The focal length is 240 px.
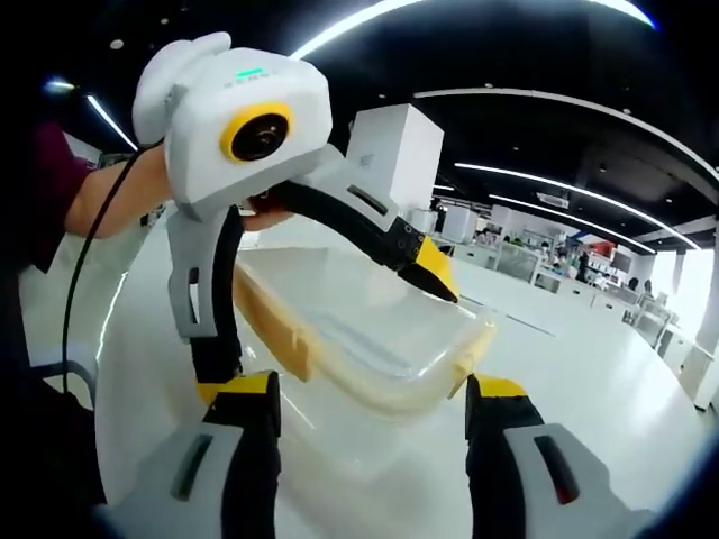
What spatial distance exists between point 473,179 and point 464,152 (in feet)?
3.52

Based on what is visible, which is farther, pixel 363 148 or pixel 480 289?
pixel 363 148

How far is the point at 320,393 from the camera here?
0.16 meters

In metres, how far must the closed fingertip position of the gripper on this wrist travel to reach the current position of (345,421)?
0.06

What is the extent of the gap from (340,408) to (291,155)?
0.16 m

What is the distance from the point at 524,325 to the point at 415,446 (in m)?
0.37

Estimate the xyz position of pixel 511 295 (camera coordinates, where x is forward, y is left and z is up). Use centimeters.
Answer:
(59.4, -39.5, -6.5)

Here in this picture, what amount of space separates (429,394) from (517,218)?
21.127 feet

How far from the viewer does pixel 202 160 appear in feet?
0.20

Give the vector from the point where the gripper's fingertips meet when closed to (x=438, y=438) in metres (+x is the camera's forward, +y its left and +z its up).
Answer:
(0.004, -0.034, -0.060)

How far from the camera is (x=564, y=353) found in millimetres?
281

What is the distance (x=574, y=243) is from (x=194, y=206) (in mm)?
6308

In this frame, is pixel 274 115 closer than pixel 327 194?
Yes

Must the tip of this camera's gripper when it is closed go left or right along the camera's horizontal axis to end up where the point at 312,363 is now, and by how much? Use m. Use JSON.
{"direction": "left", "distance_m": 0.037}

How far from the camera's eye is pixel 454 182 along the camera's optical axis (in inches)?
202.26

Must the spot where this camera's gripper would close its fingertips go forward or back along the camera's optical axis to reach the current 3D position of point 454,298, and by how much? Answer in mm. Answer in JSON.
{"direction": "forward", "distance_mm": 36}

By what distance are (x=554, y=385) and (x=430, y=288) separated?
8.49 inches

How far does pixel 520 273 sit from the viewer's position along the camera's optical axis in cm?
192.2

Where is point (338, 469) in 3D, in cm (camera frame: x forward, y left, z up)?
(9.9, 2.0, -11.2)

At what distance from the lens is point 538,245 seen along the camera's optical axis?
484.3cm

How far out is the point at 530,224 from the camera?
4979 mm

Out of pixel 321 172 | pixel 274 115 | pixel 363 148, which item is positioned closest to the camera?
pixel 274 115

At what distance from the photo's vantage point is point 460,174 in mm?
5047

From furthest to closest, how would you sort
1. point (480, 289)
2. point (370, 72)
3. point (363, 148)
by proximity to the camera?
1. point (363, 148)
2. point (370, 72)
3. point (480, 289)

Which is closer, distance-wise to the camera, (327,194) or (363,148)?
(327,194)

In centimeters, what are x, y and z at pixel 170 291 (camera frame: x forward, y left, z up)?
(8.5, 10.1, -0.9)

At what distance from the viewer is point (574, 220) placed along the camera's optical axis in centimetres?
430.4
